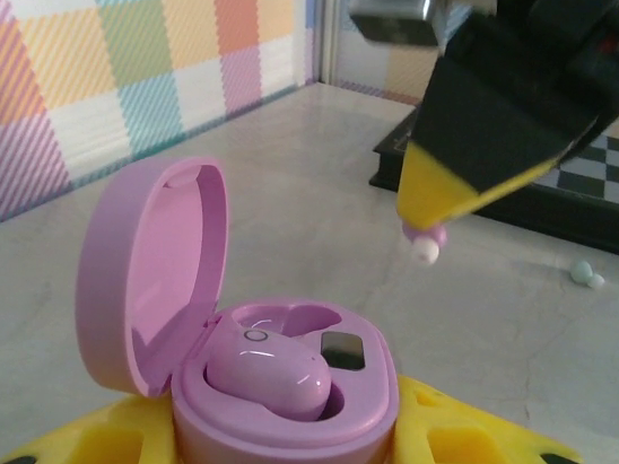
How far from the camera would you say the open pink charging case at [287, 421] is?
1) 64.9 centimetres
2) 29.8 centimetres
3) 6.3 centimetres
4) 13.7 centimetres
3
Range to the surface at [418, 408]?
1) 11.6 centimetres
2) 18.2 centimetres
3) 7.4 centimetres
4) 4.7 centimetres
3
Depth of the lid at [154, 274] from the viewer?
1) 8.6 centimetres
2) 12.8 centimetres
1
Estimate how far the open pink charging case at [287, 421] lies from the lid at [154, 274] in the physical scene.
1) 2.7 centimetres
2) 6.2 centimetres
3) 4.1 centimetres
3
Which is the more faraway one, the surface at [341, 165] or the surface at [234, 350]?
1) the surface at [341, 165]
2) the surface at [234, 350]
1
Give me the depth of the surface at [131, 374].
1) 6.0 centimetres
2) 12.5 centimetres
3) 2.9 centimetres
1
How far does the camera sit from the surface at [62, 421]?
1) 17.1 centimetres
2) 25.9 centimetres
2
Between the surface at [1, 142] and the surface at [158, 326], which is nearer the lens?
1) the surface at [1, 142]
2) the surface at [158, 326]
2
